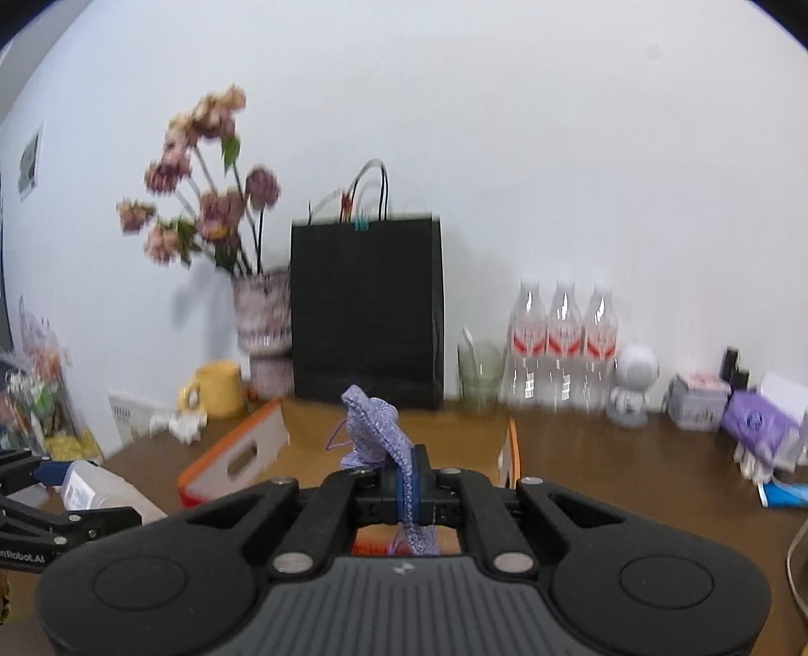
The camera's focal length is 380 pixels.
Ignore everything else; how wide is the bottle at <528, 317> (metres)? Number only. 0.063
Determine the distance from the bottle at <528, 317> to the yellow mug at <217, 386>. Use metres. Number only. 0.547
